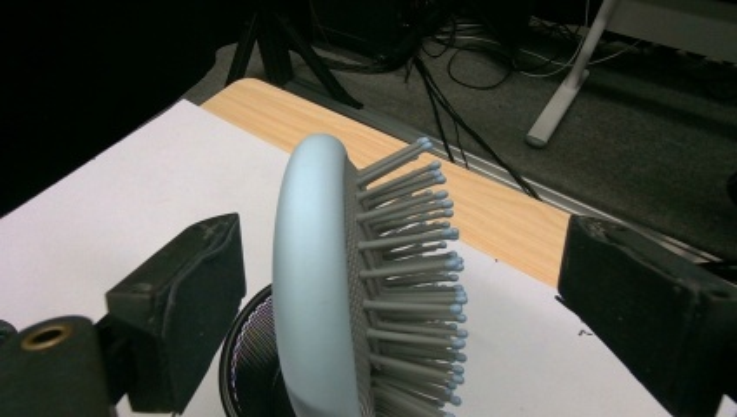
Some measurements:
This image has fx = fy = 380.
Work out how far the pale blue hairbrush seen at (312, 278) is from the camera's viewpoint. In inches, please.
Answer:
About 2.6 in
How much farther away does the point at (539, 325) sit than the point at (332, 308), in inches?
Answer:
About 8.4 in
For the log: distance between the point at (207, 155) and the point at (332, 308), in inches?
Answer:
About 14.7 in
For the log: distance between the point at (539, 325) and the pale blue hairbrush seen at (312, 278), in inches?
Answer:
About 10.4 in
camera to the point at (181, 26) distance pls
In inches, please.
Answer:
About 48.1 in
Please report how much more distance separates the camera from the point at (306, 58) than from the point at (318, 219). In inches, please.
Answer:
About 50.9 in
